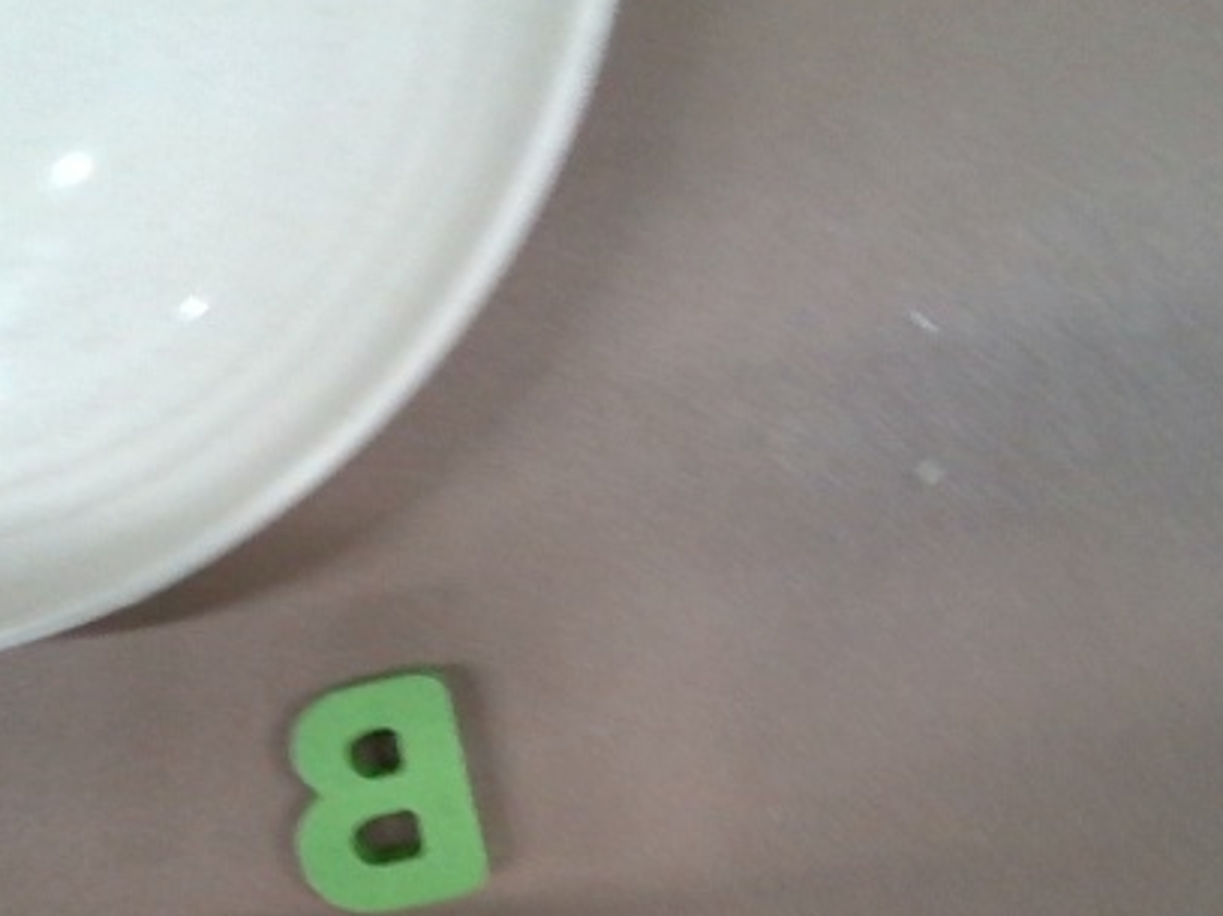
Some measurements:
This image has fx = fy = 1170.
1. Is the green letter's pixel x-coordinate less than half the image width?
Yes
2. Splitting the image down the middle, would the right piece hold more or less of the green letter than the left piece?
Less
